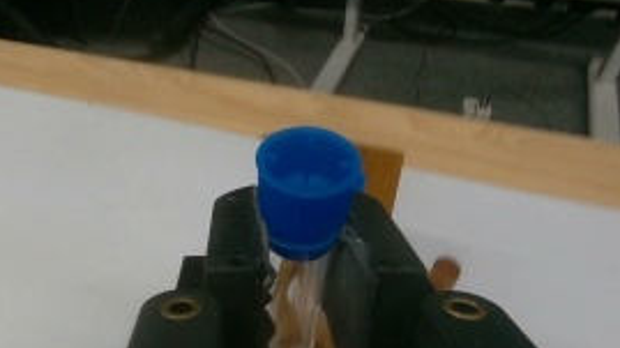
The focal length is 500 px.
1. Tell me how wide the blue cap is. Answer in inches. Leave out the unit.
0.5
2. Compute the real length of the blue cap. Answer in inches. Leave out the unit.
0.8
